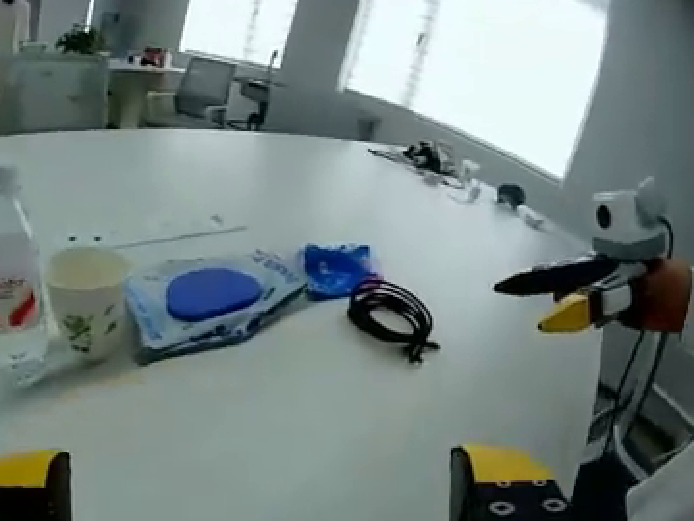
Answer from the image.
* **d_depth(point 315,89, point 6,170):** 2807 mm.
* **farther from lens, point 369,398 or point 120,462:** Point 369,398.
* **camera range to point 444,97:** 2463 mm.
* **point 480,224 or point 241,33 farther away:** Point 241,33.
